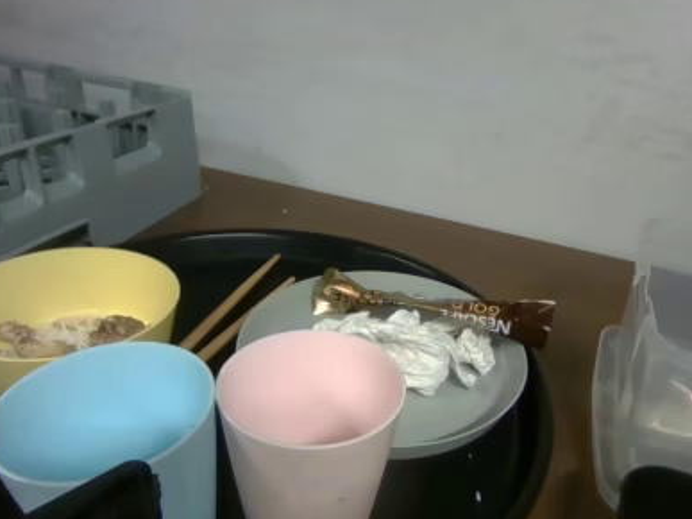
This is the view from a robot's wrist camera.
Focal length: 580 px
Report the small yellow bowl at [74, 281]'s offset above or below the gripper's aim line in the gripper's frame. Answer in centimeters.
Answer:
The TCP, moving up or down in the gripper's frame to center on the small yellow bowl at [74, 281], needs to go 8.4 centimeters down.
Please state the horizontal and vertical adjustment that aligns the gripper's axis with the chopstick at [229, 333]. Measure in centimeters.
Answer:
To center the chopstick at [229, 333] on the tool axis, the gripper moves 13.9 centimeters to the left and 12.4 centimeters down.
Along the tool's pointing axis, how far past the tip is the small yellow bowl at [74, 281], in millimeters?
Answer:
266 millimeters in the pointing direction.
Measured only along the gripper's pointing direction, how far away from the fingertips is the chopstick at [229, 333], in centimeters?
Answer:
Approx. 27.0 centimeters.
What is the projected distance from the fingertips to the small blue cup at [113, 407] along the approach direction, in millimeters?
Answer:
Roughly 126 millimeters.
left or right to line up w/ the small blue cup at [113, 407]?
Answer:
Hmm, left.
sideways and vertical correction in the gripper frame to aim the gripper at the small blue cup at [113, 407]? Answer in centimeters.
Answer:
Aligning the claw with the small blue cup at [113, 407] in the end effector's frame takes 13.5 centimeters to the left and 7.7 centimeters down.
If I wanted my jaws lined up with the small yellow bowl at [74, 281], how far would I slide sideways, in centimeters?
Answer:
For the small yellow bowl at [74, 281]: 23.4 centimeters to the left.
